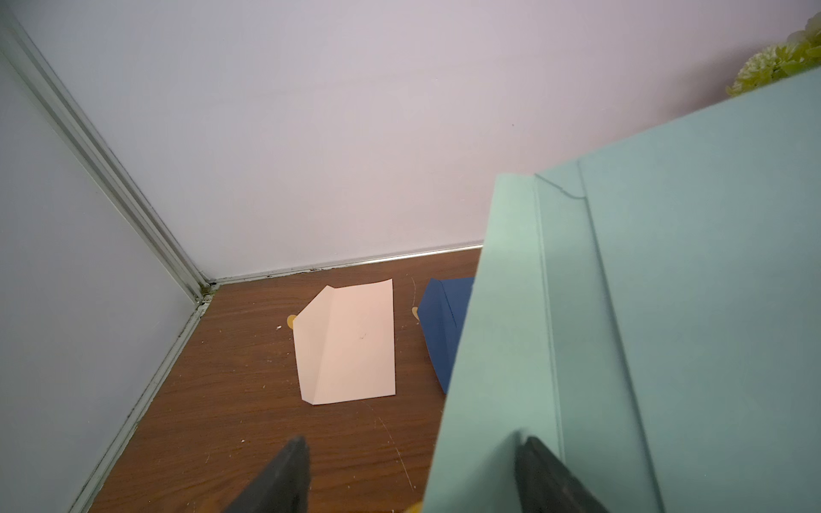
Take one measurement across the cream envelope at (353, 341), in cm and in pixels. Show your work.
Physical size ≈ 14.7 cm
Opposite edges: (295, 347), (393, 338)
Size in the image = sqrt((393 - 295)^2 + (347 - 338)^2) = 98 px
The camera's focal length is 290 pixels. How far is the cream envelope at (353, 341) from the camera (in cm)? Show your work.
Depth = focal length * physical size / size in the image = 290 * 14.7 / 98 = 43.5 cm
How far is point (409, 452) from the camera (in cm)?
32.7
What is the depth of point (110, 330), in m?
0.449
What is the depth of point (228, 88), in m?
0.434
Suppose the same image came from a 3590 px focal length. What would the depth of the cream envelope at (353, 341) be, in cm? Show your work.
Depth = focal length * physical size / size in the image = 3590 * 14.7 / 98 = 538.5 cm
